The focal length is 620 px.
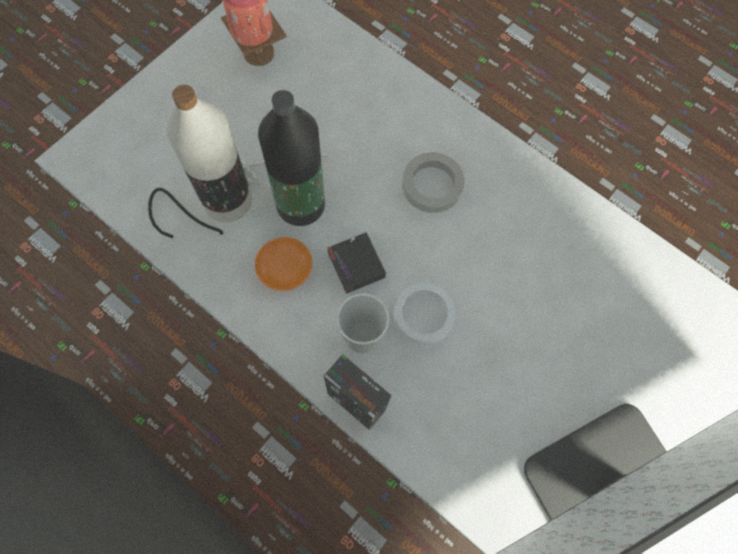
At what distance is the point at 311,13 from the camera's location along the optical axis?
1255 mm

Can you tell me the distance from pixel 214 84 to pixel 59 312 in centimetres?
112.5

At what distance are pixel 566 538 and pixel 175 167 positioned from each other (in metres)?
0.873

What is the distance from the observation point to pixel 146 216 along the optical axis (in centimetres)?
109.5

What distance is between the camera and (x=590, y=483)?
95.5 cm

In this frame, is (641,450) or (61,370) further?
(61,370)

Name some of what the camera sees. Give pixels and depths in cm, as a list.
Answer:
- box (356, 391): 83.8 cm
- cup (363, 321): 103.5 cm

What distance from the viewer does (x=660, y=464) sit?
83.7 cm

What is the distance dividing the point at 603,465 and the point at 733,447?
0.889 ft

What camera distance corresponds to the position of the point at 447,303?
1032 millimetres

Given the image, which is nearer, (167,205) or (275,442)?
(167,205)

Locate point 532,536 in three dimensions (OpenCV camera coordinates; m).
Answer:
(0.219, 0.347, 0.825)

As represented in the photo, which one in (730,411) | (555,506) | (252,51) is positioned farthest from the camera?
(252,51)

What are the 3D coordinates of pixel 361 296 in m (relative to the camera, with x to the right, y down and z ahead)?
(-0.012, 0.030, 0.942)

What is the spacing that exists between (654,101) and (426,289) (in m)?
1.700

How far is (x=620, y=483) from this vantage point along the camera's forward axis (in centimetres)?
85.8

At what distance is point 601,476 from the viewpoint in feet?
3.146

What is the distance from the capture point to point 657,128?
2.237 metres
